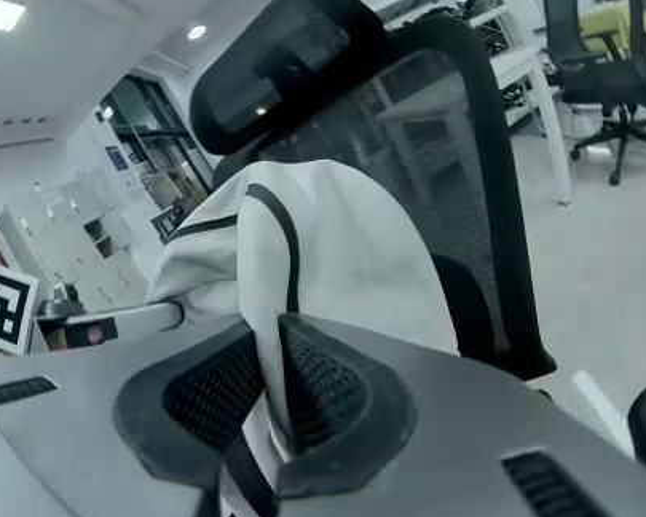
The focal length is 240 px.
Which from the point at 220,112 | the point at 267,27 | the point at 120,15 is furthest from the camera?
the point at 120,15

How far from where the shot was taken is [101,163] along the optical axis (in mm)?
2416

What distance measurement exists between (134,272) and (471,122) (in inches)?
118.18

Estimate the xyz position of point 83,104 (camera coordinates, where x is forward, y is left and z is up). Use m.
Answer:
(1.569, 2.791, 1.681)

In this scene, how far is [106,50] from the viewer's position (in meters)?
1.263

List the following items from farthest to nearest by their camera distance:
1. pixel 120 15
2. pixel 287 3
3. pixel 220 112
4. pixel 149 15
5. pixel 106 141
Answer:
pixel 106 141 → pixel 149 15 → pixel 120 15 → pixel 220 112 → pixel 287 3

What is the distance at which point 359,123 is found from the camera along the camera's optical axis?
32.3 centimetres

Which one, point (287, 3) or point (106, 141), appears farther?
point (106, 141)

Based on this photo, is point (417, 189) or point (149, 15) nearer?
point (417, 189)

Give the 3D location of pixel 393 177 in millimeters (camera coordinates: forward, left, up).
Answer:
(338, -105, 112)

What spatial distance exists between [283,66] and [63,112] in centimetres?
361.0

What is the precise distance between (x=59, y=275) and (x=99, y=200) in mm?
1048

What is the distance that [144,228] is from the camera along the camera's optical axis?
8.020 ft

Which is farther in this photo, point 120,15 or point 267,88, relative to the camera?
point 120,15

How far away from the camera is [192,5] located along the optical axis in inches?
51.16

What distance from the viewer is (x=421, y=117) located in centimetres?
28.7

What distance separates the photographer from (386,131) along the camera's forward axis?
314 mm

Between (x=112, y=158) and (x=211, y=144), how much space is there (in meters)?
4.002

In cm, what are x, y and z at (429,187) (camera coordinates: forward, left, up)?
(32.2, -15.1, 9.2)

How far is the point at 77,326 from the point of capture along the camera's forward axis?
139 mm

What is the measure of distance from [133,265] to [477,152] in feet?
9.852

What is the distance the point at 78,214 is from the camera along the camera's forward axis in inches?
64.79

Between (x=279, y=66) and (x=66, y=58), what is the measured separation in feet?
9.549
